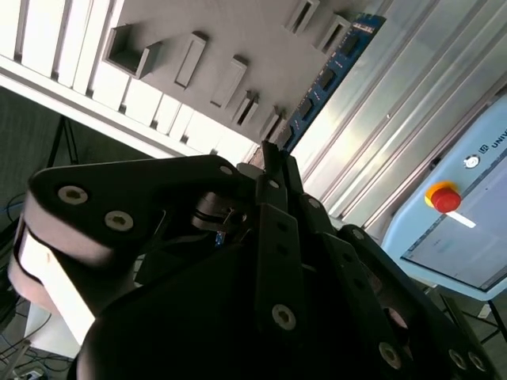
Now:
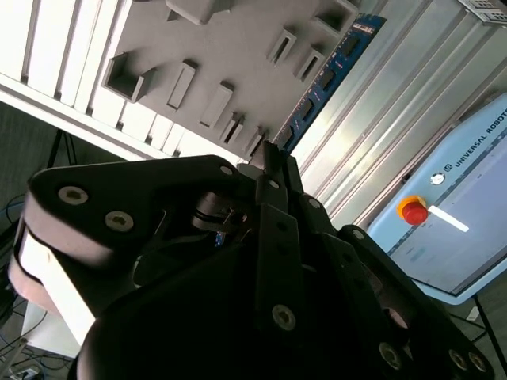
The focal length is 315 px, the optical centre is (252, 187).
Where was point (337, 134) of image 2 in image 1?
[359, 115]
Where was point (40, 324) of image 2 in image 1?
[45, 325]
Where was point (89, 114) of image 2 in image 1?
[90, 96]
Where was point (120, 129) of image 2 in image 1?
[122, 112]
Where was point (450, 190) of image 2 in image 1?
[484, 175]
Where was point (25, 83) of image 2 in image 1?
[19, 62]
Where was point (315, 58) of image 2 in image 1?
[340, 26]
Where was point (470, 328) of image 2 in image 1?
[481, 325]
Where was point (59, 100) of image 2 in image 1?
[56, 80]
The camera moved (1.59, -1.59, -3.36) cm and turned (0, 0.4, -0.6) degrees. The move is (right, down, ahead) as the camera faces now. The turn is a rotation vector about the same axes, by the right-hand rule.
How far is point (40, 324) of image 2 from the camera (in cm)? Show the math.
Same point in image 1: (45, 325)
Lens distortion: small
Corrected for the turn = (45, 325) rotated by (0, -0.4, 0.6) degrees = (40, 323)
Shift in y = 323 - 324 = -1 px, too small to triangulate
Depth by eye: about 174.4 cm
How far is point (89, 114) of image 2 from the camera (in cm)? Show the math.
Same point in image 1: (90, 96)
Lens distortion: small
Corrected for the turn = (90, 96) rotated by (0, -0.4, 0.6) degrees = (88, 94)
Shift in y = 94 - 114 = -20 px
Pixels from centre = 94 - 187 = -93 px
Depth = (focal length * move down - pixels from centre * move ahead) / shift = (315 * (-1.59) - (-93) * (-3.36)) / (-20) = (-500.85 - 312.48) / (-20) = -813.33 / (-20) = 40.7 cm
